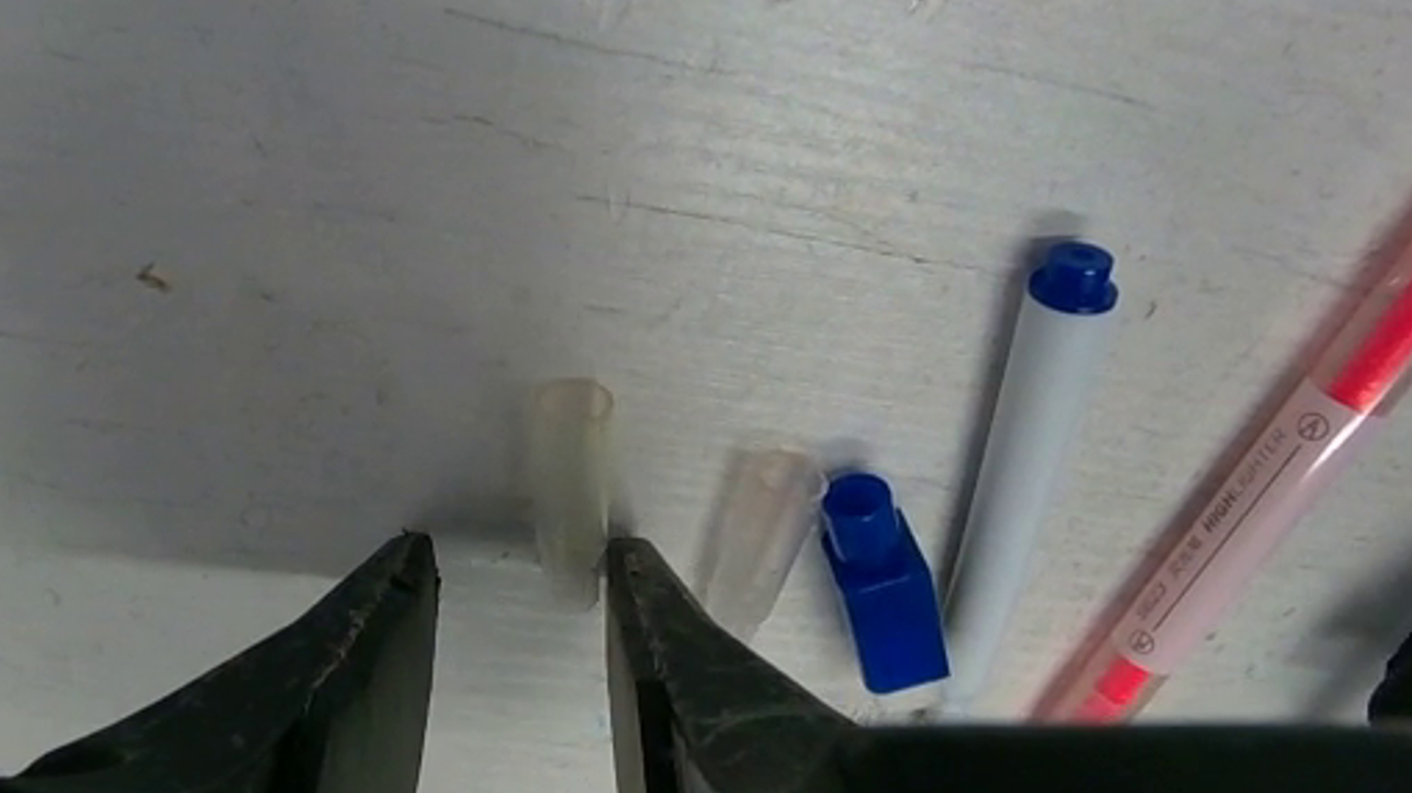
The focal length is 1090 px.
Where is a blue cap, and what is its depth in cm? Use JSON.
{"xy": [883, 580], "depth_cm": 14.1}
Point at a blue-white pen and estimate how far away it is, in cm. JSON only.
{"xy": [1030, 442], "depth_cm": 13.4}
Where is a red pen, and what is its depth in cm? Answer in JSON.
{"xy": [1299, 483], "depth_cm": 15.0}
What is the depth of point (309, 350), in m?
0.13
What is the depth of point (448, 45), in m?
0.11
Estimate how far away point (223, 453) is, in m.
0.14
